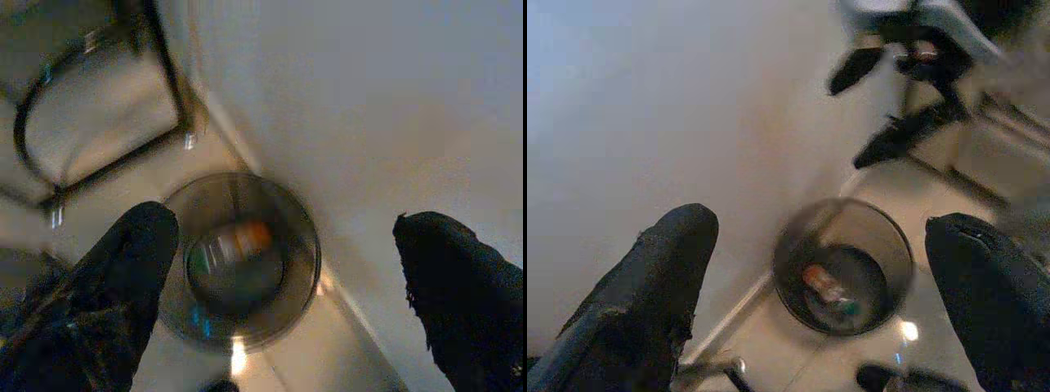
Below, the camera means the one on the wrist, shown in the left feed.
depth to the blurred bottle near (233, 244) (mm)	661
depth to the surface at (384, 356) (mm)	583
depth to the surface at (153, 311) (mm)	72
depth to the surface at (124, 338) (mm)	65
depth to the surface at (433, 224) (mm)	84
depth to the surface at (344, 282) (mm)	547
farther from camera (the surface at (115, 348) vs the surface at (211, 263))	surface at (211, 263)
